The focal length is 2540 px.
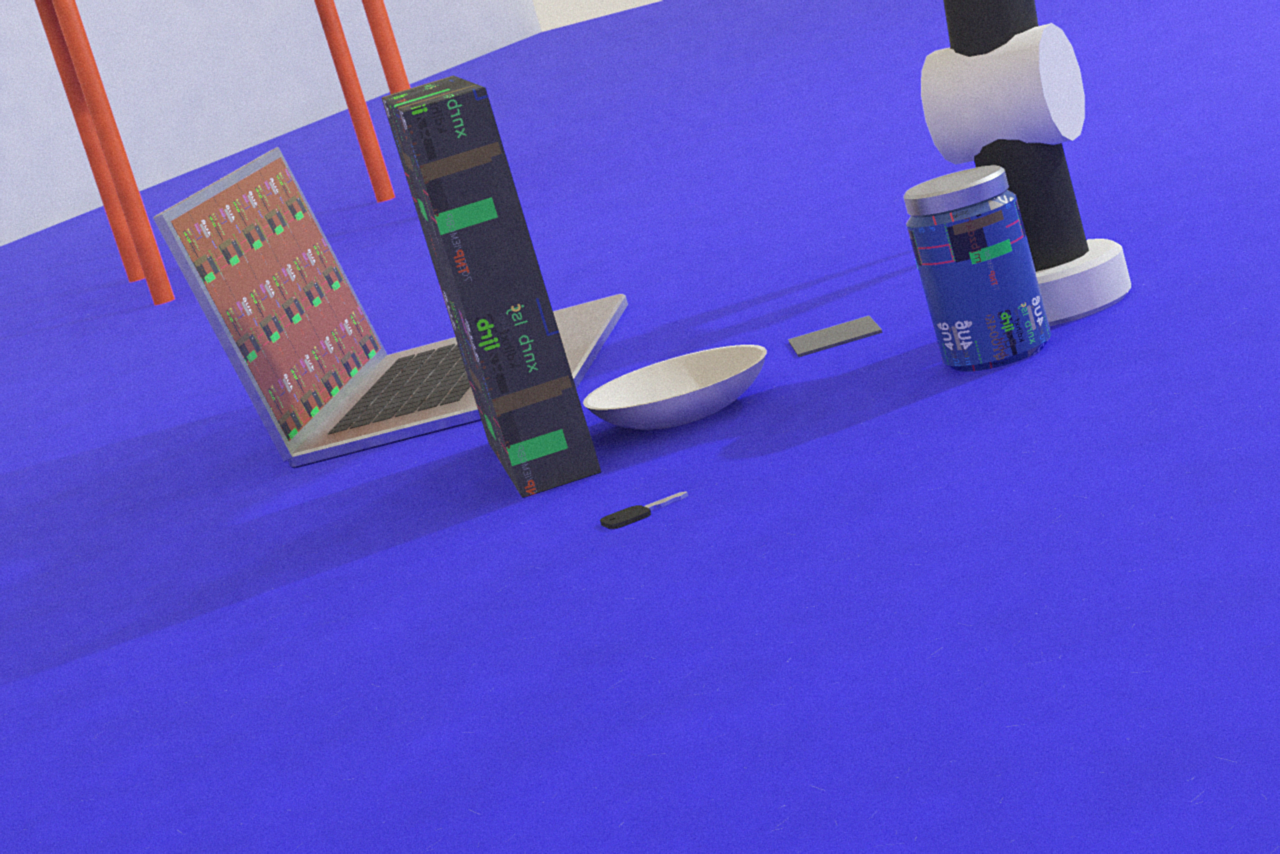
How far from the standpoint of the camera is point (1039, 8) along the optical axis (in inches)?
146.55

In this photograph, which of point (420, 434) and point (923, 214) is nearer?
point (923, 214)

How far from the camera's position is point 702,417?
1.737 meters

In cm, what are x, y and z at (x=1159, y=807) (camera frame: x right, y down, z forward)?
(18.8, 13.7, 91.7)

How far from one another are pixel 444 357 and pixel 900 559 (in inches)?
38.08

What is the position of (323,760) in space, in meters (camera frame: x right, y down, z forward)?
(-0.156, 0.164, 1.250)

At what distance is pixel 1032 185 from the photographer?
67.11 inches

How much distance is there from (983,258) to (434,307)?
1.060m

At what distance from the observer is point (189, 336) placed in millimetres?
2912

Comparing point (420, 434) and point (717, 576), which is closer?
point (717, 576)

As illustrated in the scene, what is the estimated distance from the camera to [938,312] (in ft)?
5.395

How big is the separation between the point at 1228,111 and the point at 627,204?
80.5cm

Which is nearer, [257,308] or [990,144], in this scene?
[990,144]

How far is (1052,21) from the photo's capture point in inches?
138.02

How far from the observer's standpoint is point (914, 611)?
1210mm

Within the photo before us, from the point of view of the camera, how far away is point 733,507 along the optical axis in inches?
58.69

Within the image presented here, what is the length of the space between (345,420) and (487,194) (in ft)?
1.533
